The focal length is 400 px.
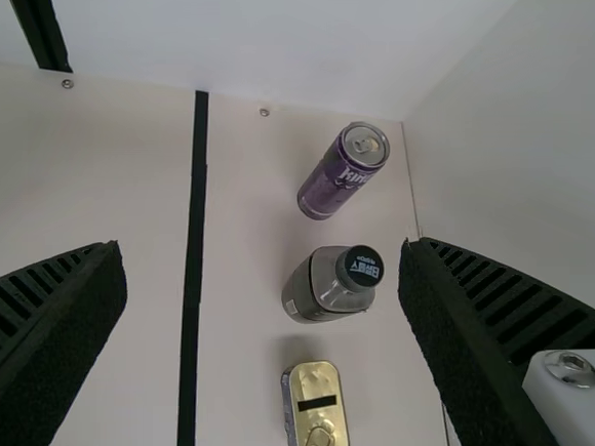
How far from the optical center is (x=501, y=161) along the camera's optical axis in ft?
1.48

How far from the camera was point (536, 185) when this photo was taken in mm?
407

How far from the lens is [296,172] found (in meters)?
0.56

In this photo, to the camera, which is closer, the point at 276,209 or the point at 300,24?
the point at 300,24

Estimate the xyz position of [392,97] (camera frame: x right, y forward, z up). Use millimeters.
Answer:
(139, 594, 184)

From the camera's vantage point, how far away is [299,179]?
55.5 centimetres

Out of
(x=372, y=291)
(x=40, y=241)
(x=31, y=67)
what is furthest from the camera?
(x=31, y=67)

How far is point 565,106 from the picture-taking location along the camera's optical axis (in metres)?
0.38

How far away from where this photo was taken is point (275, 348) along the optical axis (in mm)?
467

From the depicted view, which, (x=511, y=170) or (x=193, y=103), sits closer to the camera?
(x=511, y=170)

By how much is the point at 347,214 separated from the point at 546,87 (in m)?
0.27

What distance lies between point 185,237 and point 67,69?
26.9 cm

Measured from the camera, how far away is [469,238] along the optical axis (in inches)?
19.39

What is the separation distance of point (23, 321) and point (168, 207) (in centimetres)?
42.6

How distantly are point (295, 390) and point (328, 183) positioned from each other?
0.22m

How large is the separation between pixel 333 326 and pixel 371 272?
16.9 cm

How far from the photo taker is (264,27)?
46.3 cm

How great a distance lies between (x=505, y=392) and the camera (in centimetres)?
6.4

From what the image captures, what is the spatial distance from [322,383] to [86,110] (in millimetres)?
434

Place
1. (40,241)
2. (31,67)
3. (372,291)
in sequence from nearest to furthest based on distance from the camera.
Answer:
(372,291)
(40,241)
(31,67)

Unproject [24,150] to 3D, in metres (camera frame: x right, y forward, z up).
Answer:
(-0.319, 0.461, 0.085)

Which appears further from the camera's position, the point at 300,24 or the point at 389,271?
the point at 389,271

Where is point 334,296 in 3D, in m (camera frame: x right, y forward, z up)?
(0.034, 0.371, -0.068)
